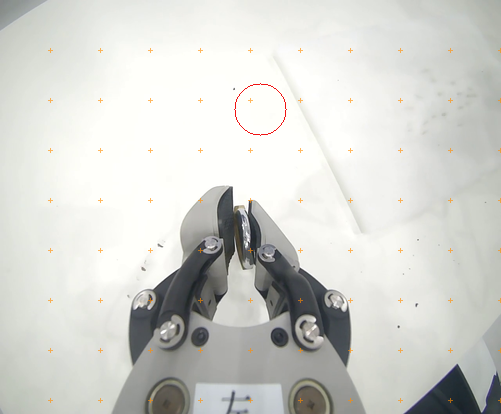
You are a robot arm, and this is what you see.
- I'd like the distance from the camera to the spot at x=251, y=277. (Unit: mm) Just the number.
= 160
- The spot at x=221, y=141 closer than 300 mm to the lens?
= Yes
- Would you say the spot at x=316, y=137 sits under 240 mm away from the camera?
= Yes
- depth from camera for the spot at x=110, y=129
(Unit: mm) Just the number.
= 169
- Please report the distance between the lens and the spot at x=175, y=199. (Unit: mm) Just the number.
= 165
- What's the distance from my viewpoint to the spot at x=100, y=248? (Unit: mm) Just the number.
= 158
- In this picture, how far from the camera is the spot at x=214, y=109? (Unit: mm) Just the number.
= 175
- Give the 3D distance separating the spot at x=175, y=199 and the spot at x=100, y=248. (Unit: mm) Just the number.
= 77
